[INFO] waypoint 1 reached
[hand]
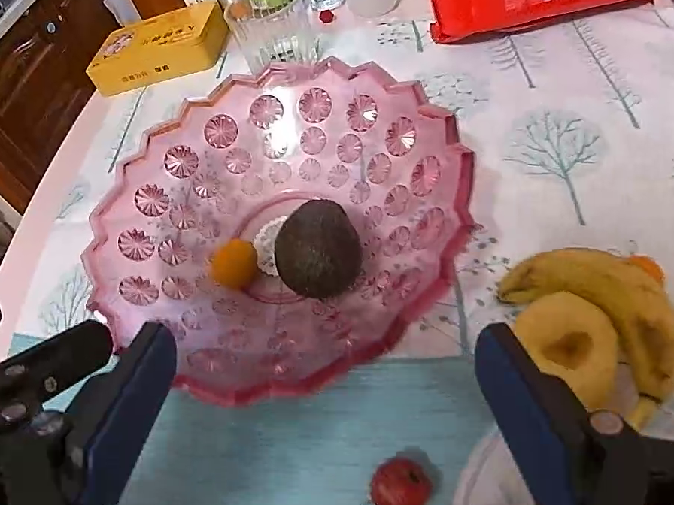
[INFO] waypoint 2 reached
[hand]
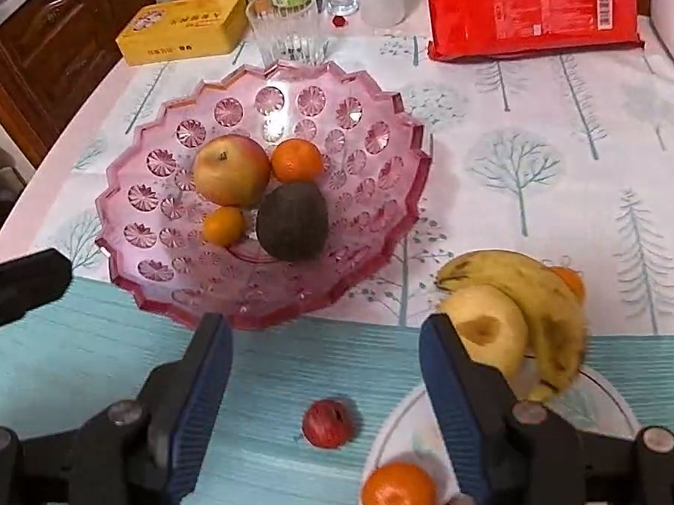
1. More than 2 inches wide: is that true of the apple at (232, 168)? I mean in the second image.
Yes
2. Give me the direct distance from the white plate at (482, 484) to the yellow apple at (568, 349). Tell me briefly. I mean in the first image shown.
The distance from the white plate at (482, 484) to the yellow apple at (568, 349) is 3.7 inches.
